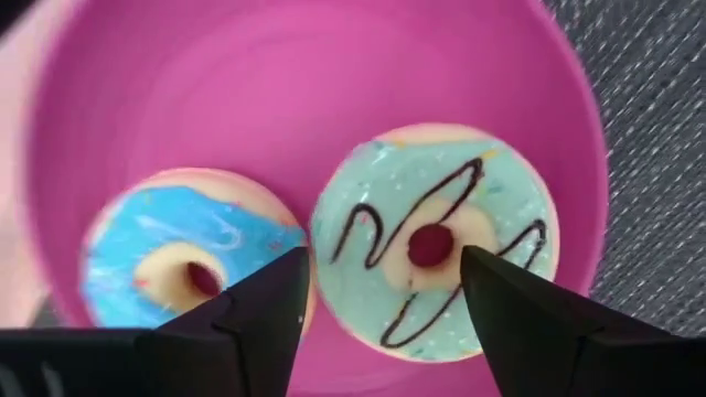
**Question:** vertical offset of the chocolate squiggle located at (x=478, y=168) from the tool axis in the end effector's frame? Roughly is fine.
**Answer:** That's 3 cm up, gripper frame.

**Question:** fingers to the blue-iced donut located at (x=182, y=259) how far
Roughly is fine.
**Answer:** 7 cm away.

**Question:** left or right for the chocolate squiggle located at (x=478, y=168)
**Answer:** Should be right.

